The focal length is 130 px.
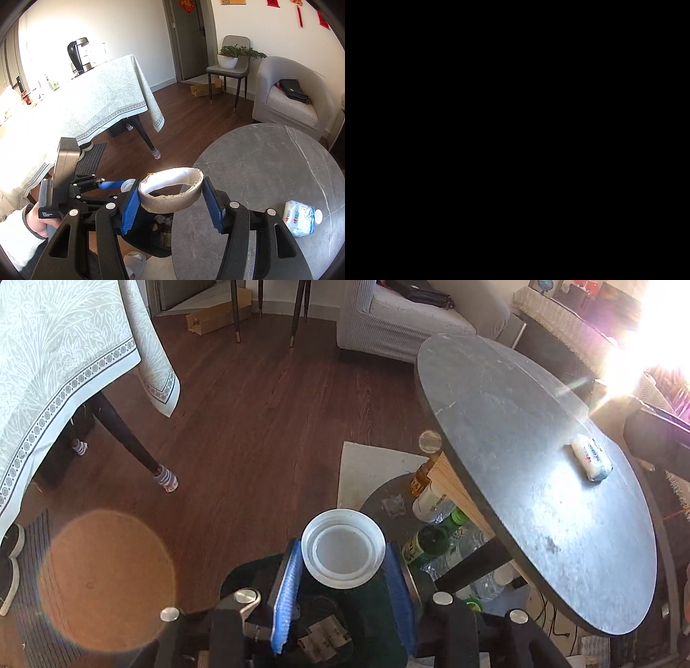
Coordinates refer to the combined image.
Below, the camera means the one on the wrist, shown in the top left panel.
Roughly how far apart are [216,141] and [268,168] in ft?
0.424

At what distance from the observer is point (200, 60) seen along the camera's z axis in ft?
7.250

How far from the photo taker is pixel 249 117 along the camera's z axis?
115.5 cm

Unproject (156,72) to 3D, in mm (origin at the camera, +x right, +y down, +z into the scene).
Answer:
(-256, -1183, 1907)

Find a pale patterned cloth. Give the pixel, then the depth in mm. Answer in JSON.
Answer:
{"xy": [103, 97], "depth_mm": 484}

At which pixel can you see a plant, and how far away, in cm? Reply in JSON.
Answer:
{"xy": [229, 54], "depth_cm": 92.2}

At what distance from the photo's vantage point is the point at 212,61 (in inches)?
90.16

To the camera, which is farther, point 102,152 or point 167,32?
point 167,32

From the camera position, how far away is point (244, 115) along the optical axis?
47.13 inches

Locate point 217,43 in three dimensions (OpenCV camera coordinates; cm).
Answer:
(57.2, -128.8, 124.3)

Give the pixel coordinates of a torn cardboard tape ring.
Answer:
[172,189]

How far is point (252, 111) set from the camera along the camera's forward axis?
4.041ft

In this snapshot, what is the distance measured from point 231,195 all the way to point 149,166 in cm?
78.3

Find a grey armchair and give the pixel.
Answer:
(289, 101)

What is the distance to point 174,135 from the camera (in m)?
1.135

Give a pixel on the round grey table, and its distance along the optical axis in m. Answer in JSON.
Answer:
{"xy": [270, 163], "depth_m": 0.213}

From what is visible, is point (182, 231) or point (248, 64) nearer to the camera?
point (182, 231)

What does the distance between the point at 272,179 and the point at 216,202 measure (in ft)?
0.638

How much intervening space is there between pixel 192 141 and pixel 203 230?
2.957 feet

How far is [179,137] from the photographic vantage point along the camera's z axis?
110.3 cm

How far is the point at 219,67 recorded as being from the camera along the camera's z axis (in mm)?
1161
